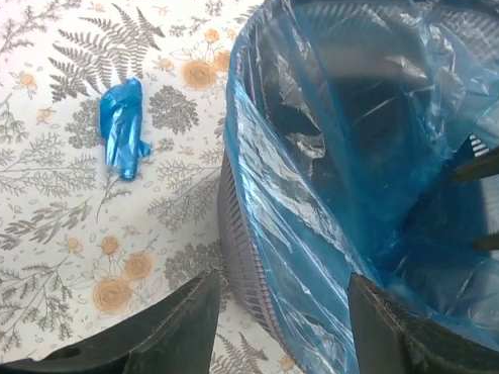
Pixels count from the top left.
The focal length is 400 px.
<question>What distance is the small blue scrap from the robot's fingertips? Answer in a sentence.</question>
<answer>It's 38.1cm.</answer>
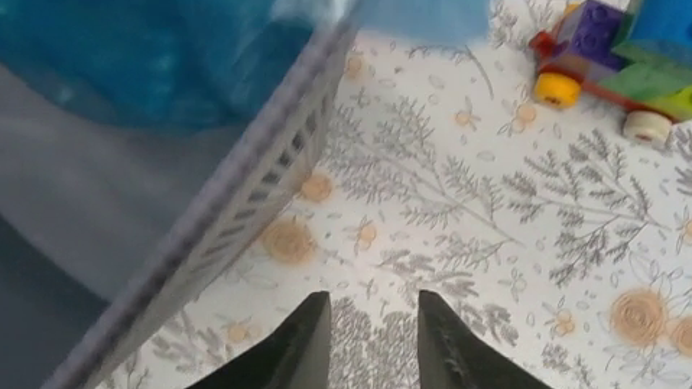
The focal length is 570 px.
<question>What distance is the multicoloured toy-brick car from the robot's fingertips? Answer in a sentence.</question>
<answer>It's 20.5cm.</answer>
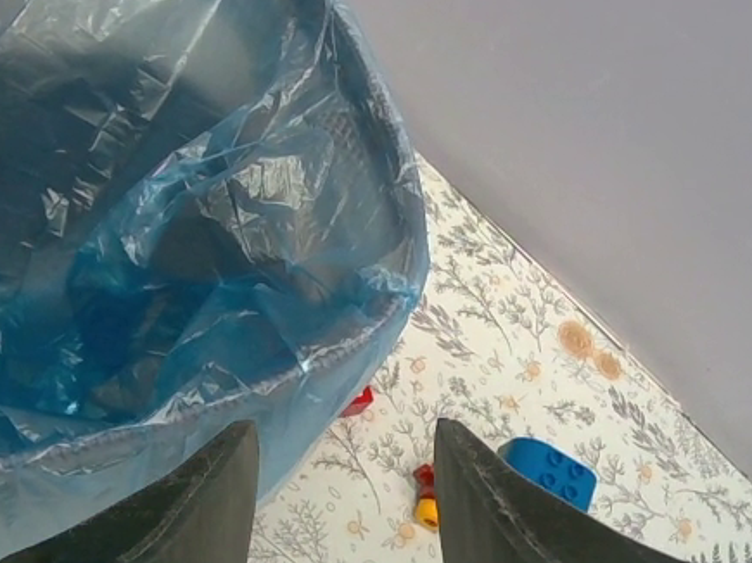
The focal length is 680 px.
<question>What distance is the small blue scrap from the robot's fingertips? Answer in a sentence.</question>
<answer>It's 31.1cm.</answer>
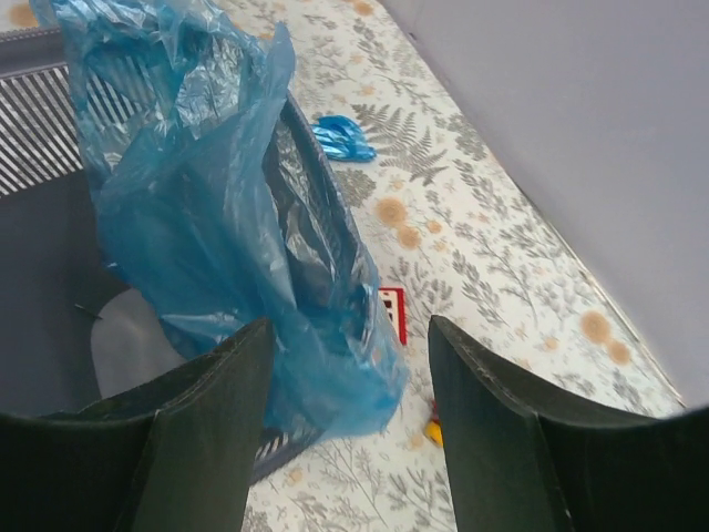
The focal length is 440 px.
<question>What distance is the bag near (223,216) from the robot's fingertips? Answer in a sentence.</question>
<answer>It's 7.9cm.</answer>
